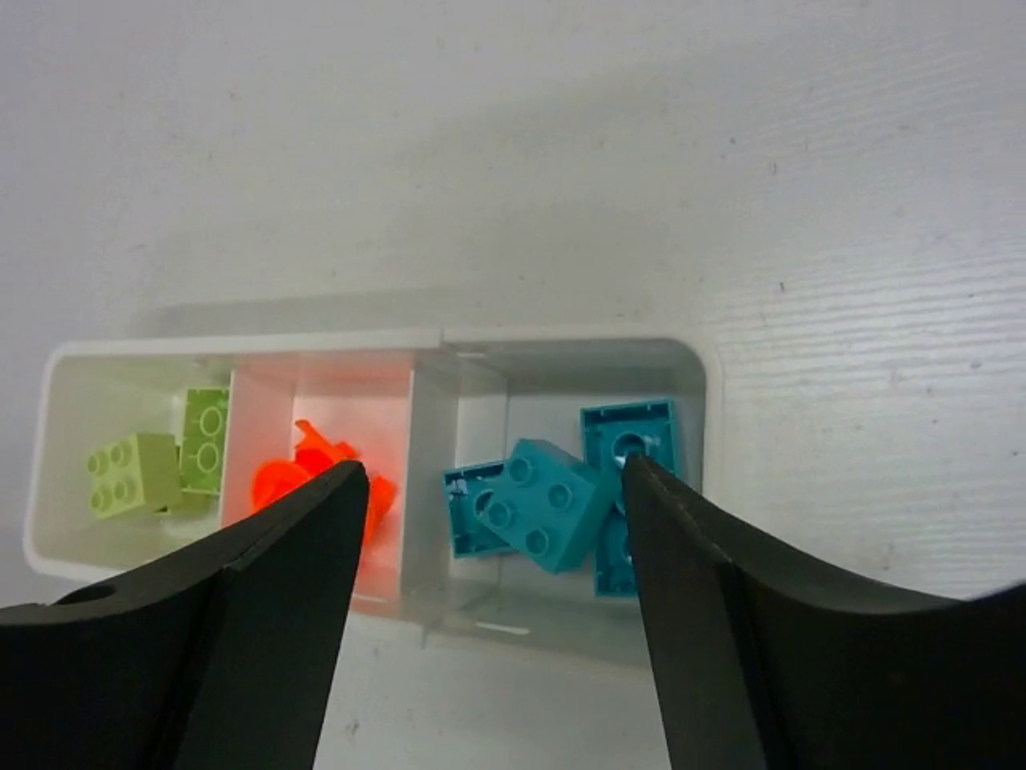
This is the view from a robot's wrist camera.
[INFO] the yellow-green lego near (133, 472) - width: 36 mm
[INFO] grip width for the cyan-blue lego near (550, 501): 37 mm
